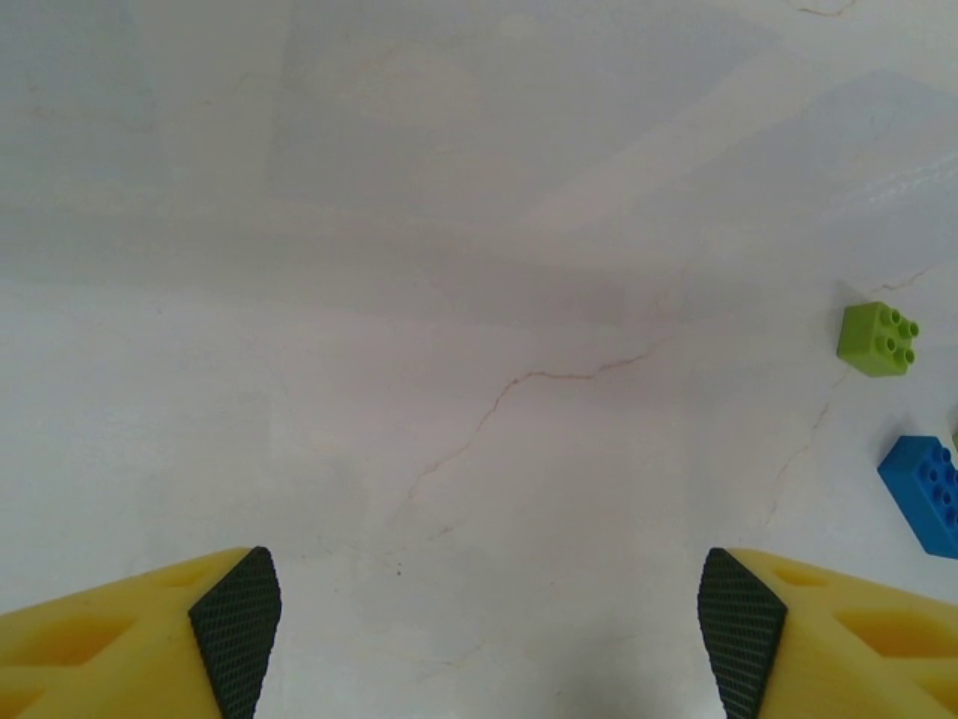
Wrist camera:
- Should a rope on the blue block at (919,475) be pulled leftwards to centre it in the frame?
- yes
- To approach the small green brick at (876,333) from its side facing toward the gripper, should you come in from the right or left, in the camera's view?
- left
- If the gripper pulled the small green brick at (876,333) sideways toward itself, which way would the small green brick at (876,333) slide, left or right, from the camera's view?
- left
